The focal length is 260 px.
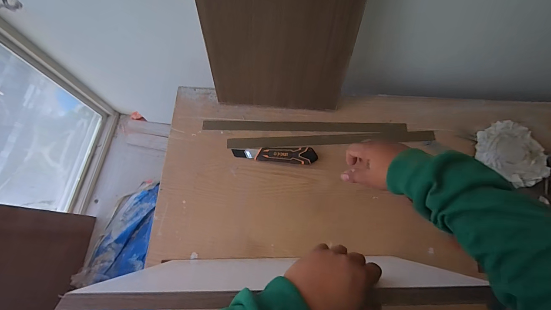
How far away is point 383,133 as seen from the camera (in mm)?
740

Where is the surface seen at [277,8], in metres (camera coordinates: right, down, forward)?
(0.004, -0.293, 0.528)

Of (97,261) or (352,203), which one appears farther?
(97,261)

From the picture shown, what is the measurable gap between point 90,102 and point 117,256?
795 millimetres

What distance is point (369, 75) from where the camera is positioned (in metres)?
0.91

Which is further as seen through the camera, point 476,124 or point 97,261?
point 97,261

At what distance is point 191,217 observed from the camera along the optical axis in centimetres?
68.7

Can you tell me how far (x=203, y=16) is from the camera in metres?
0.56

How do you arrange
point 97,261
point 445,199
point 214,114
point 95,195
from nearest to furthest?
1. point 445,199
2. point 214,114
3. point 97,261
4. point 95,195

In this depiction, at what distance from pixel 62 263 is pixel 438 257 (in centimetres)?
140.9

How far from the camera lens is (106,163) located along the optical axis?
1.40 m

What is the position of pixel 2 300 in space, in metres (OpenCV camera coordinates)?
(-0.955, 0.510, 0.922)

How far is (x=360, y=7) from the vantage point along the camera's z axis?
0.53m

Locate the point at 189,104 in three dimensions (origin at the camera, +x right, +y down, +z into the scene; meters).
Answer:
(-0.254, -0.150, 0.777)

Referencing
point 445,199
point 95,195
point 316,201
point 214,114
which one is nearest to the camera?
point 445,199

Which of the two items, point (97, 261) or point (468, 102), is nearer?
point (468, 102)

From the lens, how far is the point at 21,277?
38.17 inches

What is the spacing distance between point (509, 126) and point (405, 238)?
1.387 feet

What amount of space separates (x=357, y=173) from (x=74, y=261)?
4.454 ft

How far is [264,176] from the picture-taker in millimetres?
706

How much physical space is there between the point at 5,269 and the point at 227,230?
88.5 cm

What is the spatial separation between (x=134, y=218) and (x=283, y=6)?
47.82 inches

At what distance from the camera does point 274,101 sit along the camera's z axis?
0.76m
